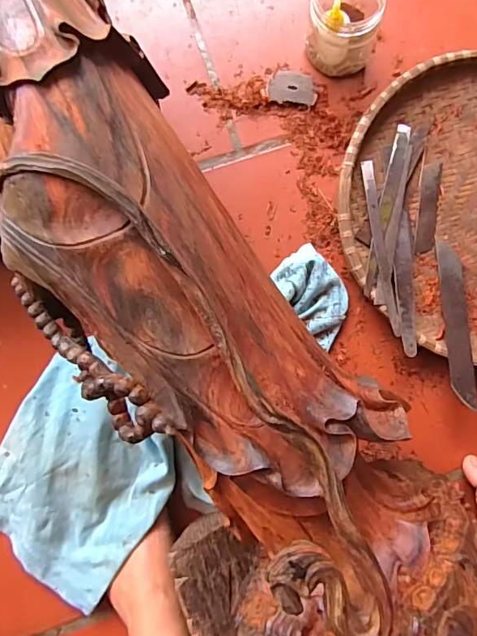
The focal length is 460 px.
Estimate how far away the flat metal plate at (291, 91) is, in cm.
51.1
